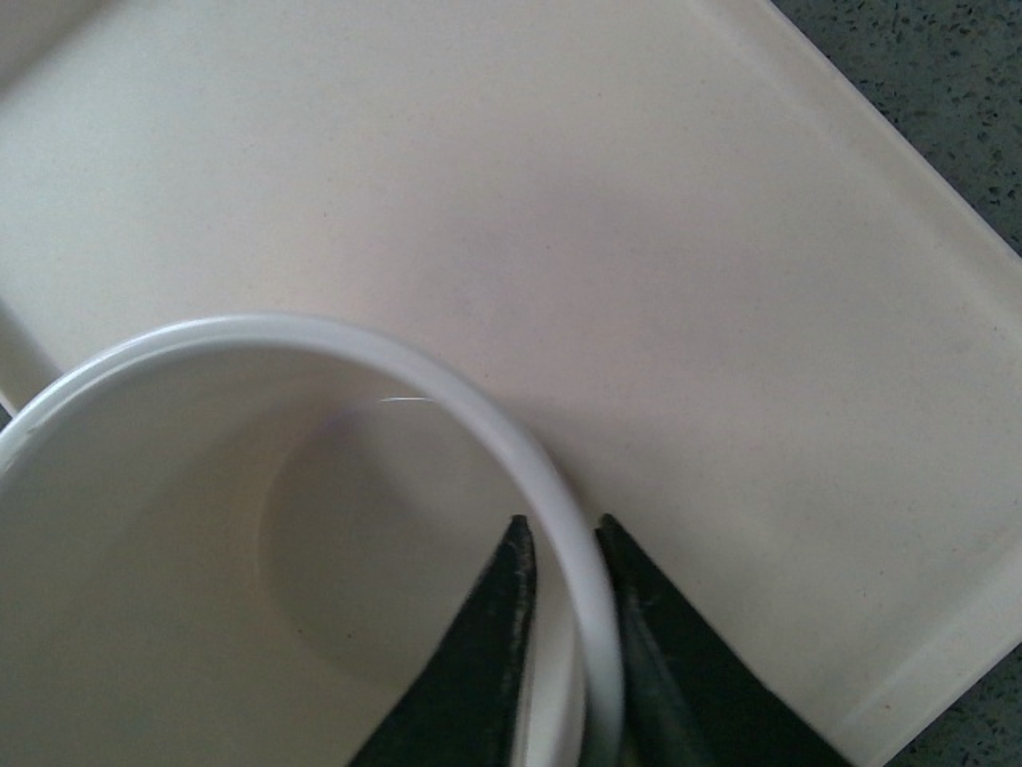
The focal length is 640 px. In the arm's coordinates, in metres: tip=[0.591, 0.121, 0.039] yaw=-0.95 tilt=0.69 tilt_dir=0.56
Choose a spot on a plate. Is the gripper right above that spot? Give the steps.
Plate: pixel (637, 240)
Going straight down, the gripper lands at: (561, 533)
Error right in the image ≈ 0.029 m
Error up in the image ≈ 0.075 m
Image right, in the arm's axes = (cos(yaw), sin(yaw)) = (cos(-0.95), sin(-0.95)) = (0.582, -0.813)
Image up, in the arm's axes = (-sin(yaw), cos(yaw)) = (0.813, 0.582)
Move = error right × image right + error up × image up = 0.029 × (0.582, -0.813) + 0.075 × (0.813, 0.582) = (0.078, 0.020) m
Target = tip + move = (0.591, 0.121) + (0.078, 0.020) = (0.669, 0.141) m
Length of the move = √(0.078² + 0.020²) = 0.081 m
Lined up (within 0.02 m)? 0.081 ≥ 0.02, so no
